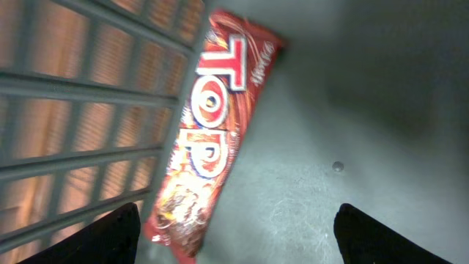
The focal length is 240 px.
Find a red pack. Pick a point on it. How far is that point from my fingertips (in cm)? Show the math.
Where the fingertips would meet: at (234, 216), depth ≈ 9.5 cm
Red pack: at (242, 47), depth ≈ 15.2 cm
Forward = object depth - fingertip depth = 15.2 - 9.5 = 5.7 cm
Right of the fingertips ≈ 0.5 cm
Down from the fingertips ≈ -8.8 cm
Distance = √(forward² + right² + down²) = √(5.7² + 0.5² + (-8.8)²) = 10.5 cm
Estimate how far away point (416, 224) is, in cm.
13.7
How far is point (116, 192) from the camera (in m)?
0.17
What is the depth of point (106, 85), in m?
0.13
